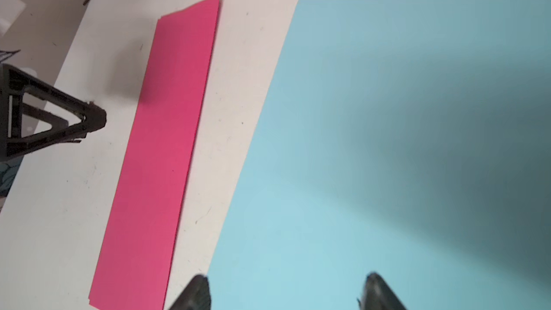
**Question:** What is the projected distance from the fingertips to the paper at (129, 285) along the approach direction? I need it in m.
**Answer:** It's 0.111 m.

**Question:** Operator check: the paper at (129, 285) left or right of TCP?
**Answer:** Easy: left.

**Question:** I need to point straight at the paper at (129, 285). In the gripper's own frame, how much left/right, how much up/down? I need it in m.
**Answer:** It's 0.143 m left and 0.151 m down in the gripper's frame.

